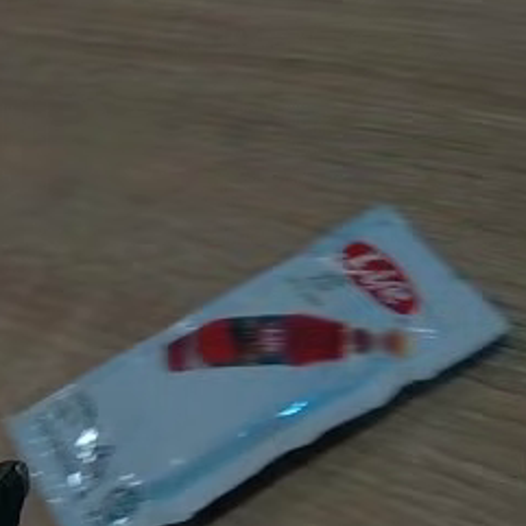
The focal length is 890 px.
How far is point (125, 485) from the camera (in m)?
0.138
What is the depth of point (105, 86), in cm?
20.9
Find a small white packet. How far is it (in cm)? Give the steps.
Location: (365, 315)
Edge pixels: (48, 501), (444, 266)
Size in the image = sqrt((444 - 48)**2 + (501 - 266)**2) = 460 px
True size ~ 7.9 cm
Depth = focal length * true size / size in the image = 890 * 7.9 / 460 = 15.3 cm
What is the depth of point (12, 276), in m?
0.176
